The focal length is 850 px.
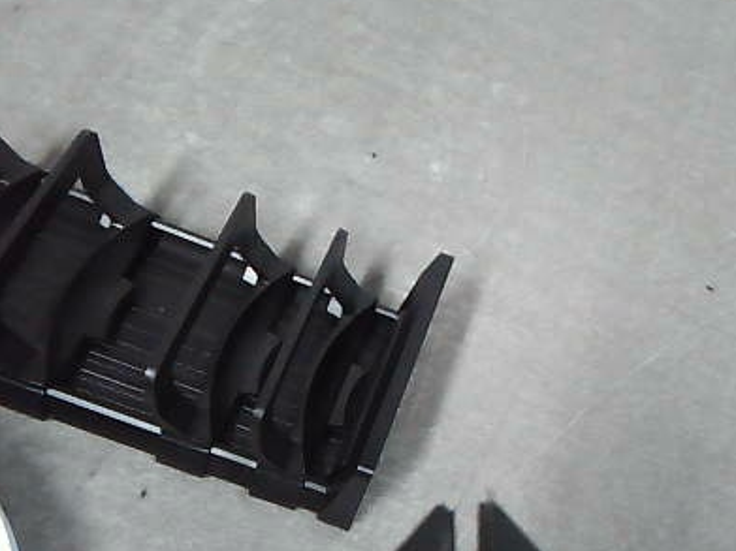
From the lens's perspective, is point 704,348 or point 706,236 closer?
point 704,348

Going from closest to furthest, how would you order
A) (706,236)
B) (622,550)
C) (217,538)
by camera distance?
(217,538) → (622,550) → (706,236)

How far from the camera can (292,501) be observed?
0.400 metres

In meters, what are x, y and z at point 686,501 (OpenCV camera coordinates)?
(0.172, 0.122, 0.439)

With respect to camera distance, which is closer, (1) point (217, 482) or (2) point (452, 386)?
(1) point (217, 482)

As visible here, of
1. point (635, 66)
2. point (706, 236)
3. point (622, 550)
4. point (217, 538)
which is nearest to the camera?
point (217, 538)

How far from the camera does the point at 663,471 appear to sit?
1.463 ft

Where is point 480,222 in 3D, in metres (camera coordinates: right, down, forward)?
(0.069, -0.032, 0.515)

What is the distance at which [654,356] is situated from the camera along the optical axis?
485 mm

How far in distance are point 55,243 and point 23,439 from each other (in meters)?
0.097

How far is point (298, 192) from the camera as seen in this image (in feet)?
1.653

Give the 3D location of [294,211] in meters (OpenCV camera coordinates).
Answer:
(-0.041, -0.036, 0.497)

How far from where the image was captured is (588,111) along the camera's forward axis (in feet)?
1.904

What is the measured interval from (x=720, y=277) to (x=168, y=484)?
353 mm

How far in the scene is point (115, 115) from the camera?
51.1 centimetres

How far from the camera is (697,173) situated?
0.568 metres

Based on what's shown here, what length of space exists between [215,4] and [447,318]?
0.259m

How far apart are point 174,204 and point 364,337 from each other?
0.135 meters

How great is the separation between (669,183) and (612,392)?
6.70 inches

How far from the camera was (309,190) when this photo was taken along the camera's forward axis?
506mm

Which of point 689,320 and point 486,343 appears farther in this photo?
point 689,320

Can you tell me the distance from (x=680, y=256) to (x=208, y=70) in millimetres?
316

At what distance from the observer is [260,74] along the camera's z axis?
54.7 cm
